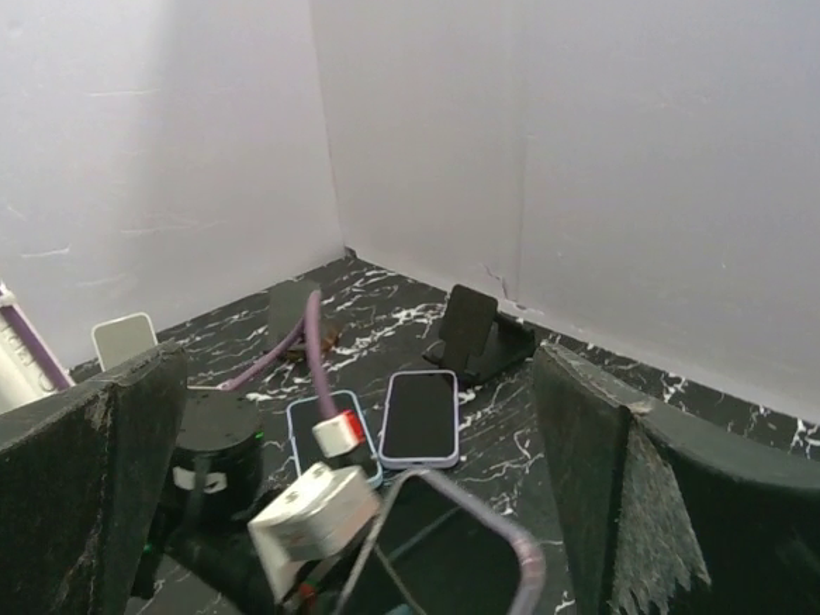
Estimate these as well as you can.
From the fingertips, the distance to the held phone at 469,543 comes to 5 inches.
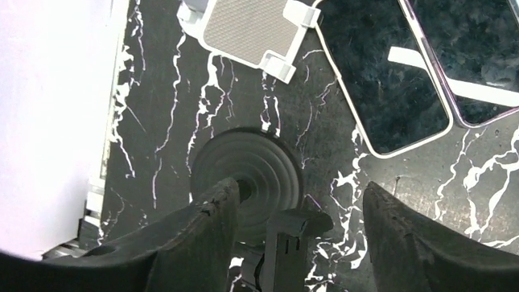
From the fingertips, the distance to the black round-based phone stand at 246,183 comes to 8 inches.
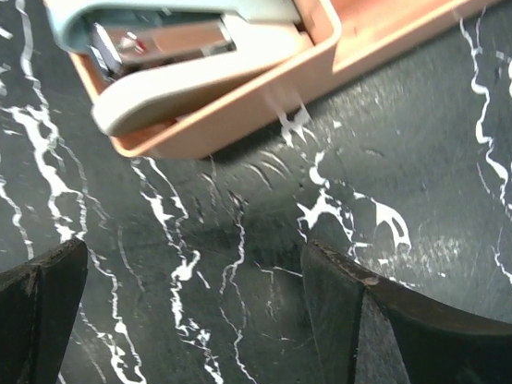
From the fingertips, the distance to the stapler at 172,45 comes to 3 inches.
